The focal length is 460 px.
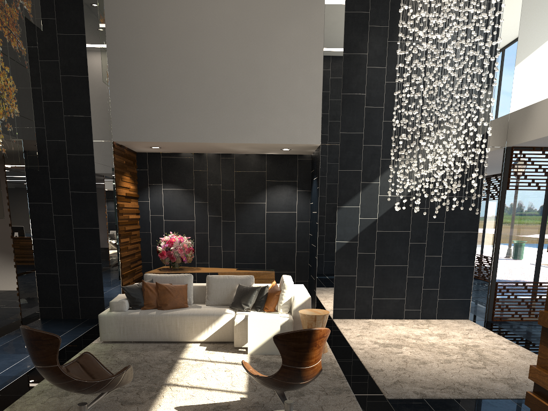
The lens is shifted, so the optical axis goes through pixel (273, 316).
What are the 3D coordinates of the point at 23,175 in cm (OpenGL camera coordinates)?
(-388, 219, -716)

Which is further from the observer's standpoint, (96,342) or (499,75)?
(499,75)

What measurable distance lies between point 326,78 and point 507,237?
3860 mm

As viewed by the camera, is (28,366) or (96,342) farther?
(96,342)

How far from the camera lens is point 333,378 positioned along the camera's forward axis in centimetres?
498

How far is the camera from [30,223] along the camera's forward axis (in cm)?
732

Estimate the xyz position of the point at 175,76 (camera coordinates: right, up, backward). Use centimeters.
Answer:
(-148, 360, -692)

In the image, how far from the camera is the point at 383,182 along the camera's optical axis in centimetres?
734

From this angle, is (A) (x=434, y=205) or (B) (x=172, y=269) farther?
(B) (x=172, y=269)

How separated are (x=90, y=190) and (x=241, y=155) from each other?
9.02 ft

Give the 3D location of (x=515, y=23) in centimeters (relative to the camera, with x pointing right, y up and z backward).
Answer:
(360, 437, -689)

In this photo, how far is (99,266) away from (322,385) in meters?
4.56

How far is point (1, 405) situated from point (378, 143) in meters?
6.18

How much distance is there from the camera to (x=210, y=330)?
20.4ft

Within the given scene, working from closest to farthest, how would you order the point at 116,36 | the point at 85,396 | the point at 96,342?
1. the point at 85,396
2. the point at 96,342
3. the point at 116,36

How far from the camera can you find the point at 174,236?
799cm

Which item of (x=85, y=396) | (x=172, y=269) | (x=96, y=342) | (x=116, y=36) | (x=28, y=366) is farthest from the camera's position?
(x=172, y=269)

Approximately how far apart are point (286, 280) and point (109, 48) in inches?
172

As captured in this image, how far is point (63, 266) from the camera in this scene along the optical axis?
24.6 feet

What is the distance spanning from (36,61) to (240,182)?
3.60m

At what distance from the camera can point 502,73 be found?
7.04 metres

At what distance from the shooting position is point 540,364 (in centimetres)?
151

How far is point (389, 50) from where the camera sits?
22.7 feet
